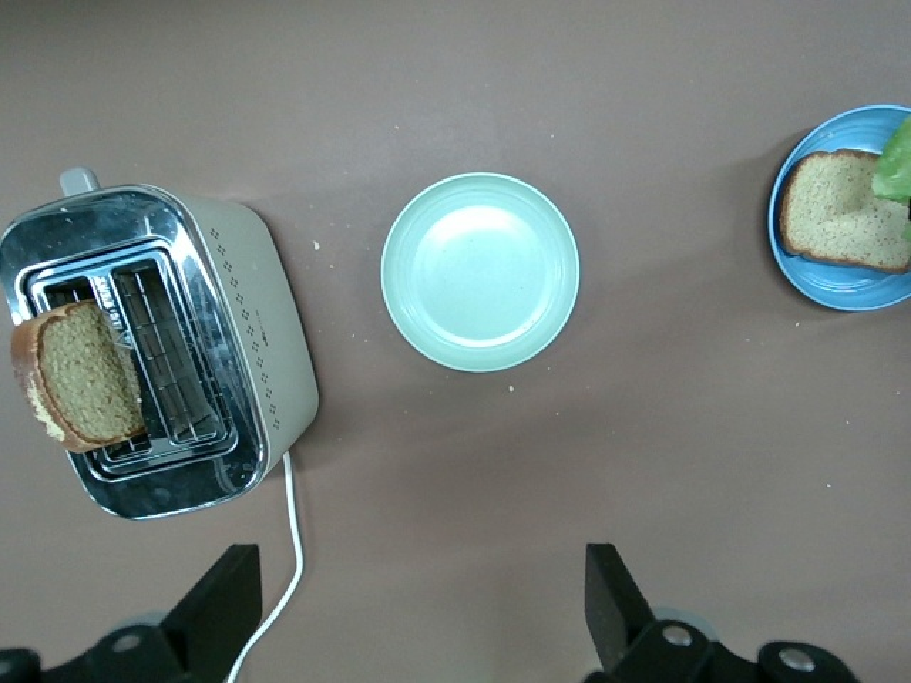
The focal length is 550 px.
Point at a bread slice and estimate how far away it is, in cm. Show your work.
Pixel: (833, 221)
Opposite edges: (841, 264), (859, 152)
Apparent span = √((859 - 841)² + (264 - 152)²) = 113 px
Physical span ≈ 11.0 cm
Distance = focal length · physical span / apparent span = 550 · 11.0 / 113 = 53.5 cm
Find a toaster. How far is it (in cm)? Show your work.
Pixel: (181, 269)
Opposite edges: (105, 188), (232, 499)
Apparent span = √((232 - 105)² + (499 - 188)²) = 336 px
Physical span ≈ 24.5 cm
Distance = focal length · physical span / apparent span = 550 · 24.5 / 336 = 40.1 cm
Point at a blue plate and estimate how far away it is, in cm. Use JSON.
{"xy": [846, 288], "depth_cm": 57.0}
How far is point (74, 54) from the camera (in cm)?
53.4
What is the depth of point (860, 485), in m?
0.615
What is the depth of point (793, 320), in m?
0.584
